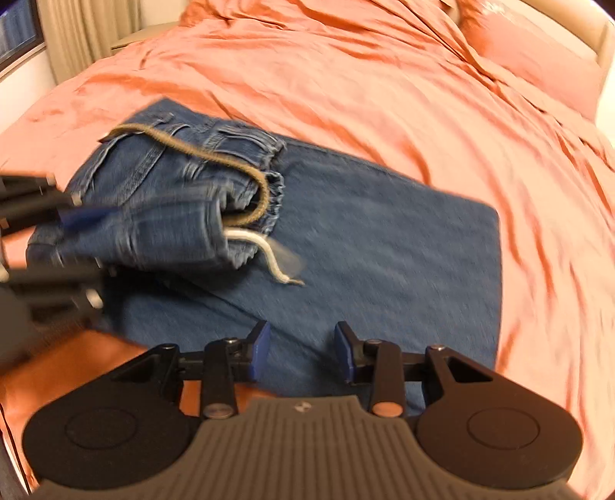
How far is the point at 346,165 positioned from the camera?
10.76 inches

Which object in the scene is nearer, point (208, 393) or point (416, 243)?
point (208, 393)

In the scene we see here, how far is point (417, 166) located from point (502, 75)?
2.100ft

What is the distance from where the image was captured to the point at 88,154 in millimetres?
294

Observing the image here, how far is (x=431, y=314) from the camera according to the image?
0.642 ft

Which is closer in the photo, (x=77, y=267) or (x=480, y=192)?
(x=77, y=267)

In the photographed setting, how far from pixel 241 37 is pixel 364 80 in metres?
0.351

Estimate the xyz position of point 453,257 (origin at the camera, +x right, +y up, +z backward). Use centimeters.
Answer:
(12.7, 0.1, -22.2)

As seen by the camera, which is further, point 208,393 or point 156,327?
point 156,327

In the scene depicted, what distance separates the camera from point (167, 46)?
20.06 inches

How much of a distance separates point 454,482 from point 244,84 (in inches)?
18.66

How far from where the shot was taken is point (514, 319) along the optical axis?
199 mm

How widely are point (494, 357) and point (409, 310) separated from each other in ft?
0.275

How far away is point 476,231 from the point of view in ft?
0.771

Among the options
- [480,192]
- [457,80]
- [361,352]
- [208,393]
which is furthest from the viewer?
[457,80]

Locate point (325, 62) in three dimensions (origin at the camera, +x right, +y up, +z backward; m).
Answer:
(0.038, 0.378, -0.454)

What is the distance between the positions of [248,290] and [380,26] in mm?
785

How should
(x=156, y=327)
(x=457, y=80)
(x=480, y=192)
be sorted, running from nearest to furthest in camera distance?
1. (x=156, y=327)
2. (x=480, y=192)
3. (x=457, y=80)

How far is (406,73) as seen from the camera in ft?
1.493

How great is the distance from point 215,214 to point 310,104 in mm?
271

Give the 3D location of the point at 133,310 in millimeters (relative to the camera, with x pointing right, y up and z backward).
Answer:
(-130, -39, -184)

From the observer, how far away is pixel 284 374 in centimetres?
17.1

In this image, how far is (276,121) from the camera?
0.318m
